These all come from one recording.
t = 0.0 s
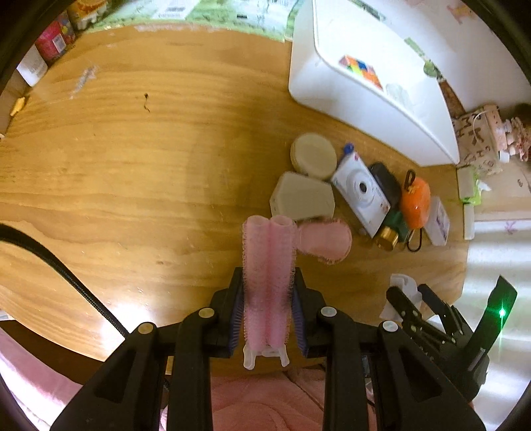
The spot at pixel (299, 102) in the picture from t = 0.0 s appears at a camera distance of two hundred seven millimetres.
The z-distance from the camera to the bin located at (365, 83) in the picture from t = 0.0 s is one hundred forty-one millimetres.
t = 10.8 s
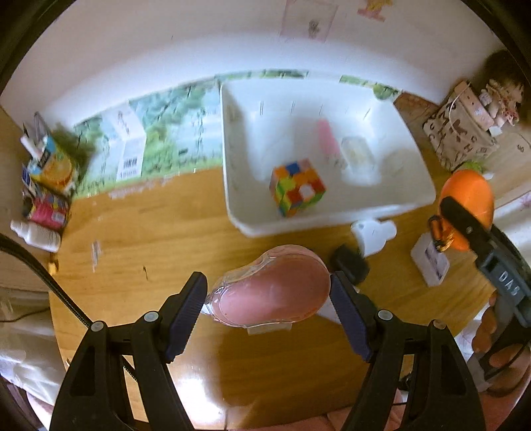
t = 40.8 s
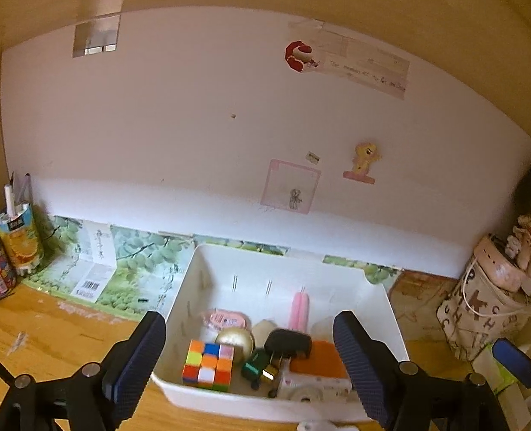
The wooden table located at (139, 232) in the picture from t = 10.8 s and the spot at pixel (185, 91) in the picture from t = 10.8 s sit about two hundred forty millimetres from each other.
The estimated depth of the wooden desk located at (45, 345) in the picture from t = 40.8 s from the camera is two hundred fifty-seven millimetres.
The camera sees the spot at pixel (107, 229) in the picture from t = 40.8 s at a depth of four hundred four millimetres.
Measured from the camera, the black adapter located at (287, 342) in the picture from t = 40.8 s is three hundred thirteen millimetres away.
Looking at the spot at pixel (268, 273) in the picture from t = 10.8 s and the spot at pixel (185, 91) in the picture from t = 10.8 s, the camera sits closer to the spot at pixel (268, 273) in the picture from t = 10.8 s.
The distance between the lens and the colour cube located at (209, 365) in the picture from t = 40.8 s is two hundred sixty-three millimetres.
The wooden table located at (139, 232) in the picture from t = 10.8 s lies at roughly two hundred eighty millimetres from the camera.
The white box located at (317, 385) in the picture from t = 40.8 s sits two hundred sixty-three millimetres from the camera.
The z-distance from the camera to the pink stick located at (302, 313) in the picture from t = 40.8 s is four hundred twelve millimetres.
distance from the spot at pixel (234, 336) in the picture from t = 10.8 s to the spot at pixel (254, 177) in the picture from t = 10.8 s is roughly two hundred forty millimetres
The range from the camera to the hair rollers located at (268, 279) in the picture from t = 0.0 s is ninety-four millimetres.
